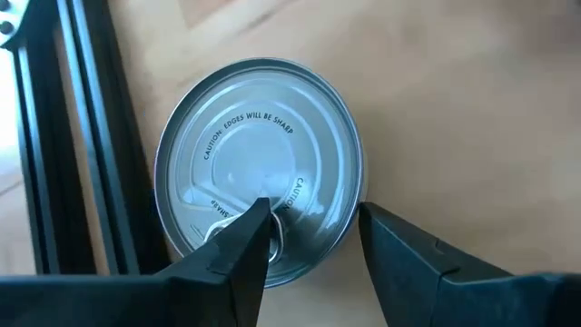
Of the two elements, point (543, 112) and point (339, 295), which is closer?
point (543, 112)

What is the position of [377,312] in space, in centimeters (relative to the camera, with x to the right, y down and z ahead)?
(3.1, 5.3, 10.7)

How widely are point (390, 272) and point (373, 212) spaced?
2.1 centimetres

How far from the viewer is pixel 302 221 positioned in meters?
0.106

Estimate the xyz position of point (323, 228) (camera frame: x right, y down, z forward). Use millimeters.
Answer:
(11, 22, 103)

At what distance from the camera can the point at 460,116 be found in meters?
0.099

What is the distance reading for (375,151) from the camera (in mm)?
109

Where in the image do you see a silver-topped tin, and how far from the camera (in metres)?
[259,168], 0.114 metres

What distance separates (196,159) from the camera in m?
0.123

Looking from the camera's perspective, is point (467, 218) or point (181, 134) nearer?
point (467, 218)

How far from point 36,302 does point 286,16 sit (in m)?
0.121

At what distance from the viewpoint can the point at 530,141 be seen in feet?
0.302

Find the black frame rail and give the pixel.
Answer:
(111,136)

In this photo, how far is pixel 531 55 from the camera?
0.304 ft

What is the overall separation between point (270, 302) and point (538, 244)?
0.098 metres

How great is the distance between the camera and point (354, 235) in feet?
0.372

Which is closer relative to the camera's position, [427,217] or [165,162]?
[427,217]

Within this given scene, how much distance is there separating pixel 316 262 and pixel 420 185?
4.5cm

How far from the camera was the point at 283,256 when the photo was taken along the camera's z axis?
107mm
